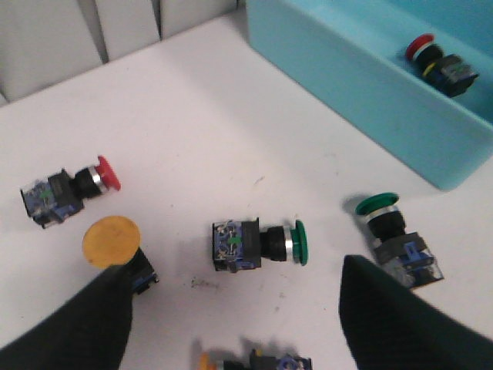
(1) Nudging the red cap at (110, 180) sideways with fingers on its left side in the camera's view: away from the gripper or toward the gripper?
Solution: Toward the gripper
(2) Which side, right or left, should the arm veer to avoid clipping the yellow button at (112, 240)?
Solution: Right
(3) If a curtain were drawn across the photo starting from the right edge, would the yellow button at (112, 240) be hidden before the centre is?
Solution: No
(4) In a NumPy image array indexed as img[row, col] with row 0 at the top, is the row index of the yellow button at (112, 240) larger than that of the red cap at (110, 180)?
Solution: Yes
